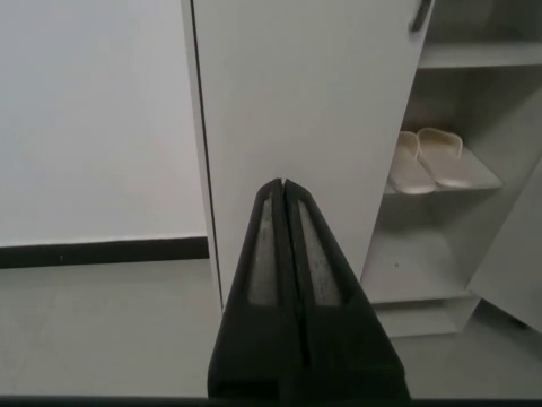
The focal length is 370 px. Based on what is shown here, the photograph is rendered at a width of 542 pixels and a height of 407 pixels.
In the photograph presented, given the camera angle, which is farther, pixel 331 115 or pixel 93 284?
pixel 93 284

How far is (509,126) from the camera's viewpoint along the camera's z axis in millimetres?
591

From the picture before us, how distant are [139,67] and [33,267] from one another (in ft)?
1.837

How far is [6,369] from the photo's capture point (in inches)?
27.09

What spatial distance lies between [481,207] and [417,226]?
16.3 cm

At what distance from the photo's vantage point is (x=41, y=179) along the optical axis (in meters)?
0.719

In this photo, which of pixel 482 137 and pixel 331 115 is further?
pixel 482 137

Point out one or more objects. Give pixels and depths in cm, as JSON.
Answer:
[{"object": "cream slippers", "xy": [435, 158], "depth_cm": 63.8}]

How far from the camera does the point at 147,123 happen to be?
676 mm

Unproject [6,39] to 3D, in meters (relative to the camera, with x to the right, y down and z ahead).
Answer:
(-0.416, -0.258, 0.563)

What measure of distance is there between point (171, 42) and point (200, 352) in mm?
571

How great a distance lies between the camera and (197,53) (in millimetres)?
354

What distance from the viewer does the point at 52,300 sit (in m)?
0.795

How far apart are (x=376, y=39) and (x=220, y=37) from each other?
15.5cm

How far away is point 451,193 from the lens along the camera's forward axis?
0.757m

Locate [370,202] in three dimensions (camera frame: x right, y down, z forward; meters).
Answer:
(0.136, -0.001, 0.516)

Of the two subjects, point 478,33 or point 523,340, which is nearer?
point 478,33

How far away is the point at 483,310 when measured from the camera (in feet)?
2.699
